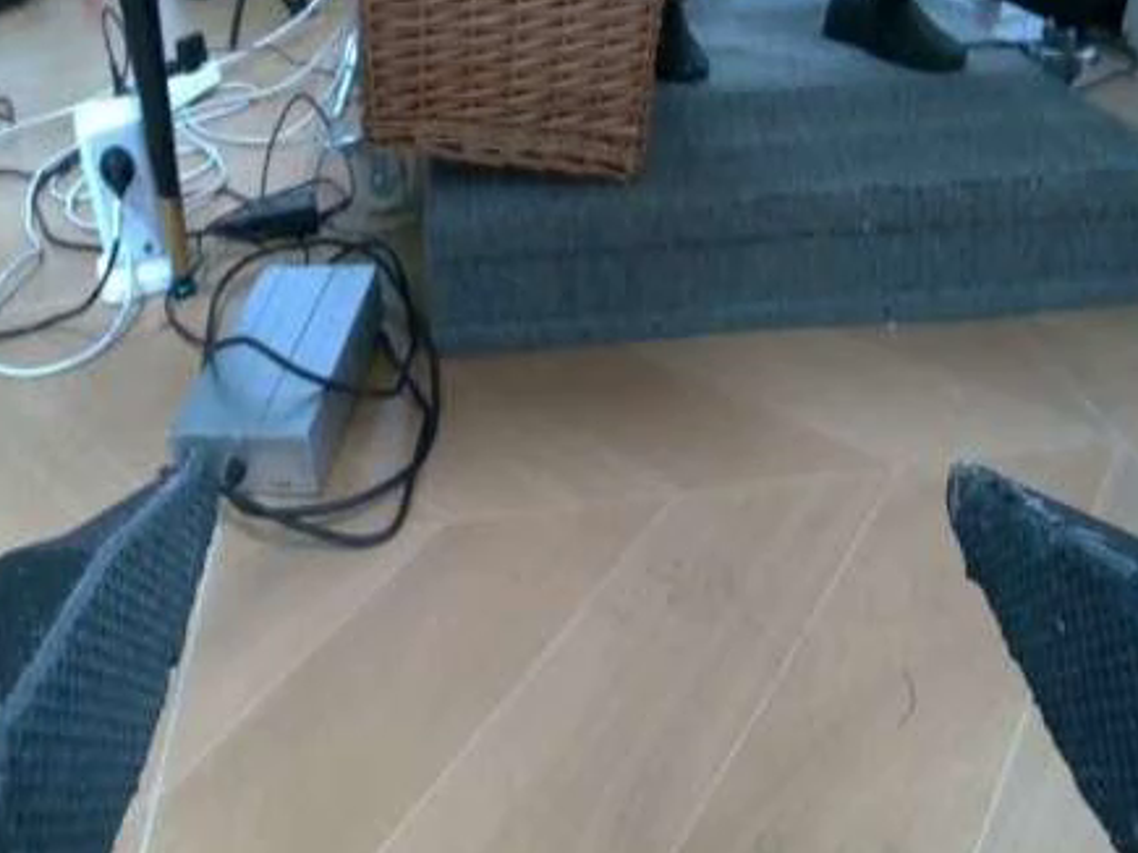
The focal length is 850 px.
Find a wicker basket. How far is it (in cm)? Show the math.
Pixel: (508, 19)
Edges: (365, 19), (653, 55)
Apparent size = √((653 - 365)² + (55 - 19)²) = 290 px
True size ≈ 28.4 cm
Depth = focal length × true size / apparent size = 850 × 28.4 / 290 = 83.2 cm
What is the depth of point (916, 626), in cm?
62.5
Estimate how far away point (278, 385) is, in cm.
79.0
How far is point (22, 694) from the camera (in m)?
0.074
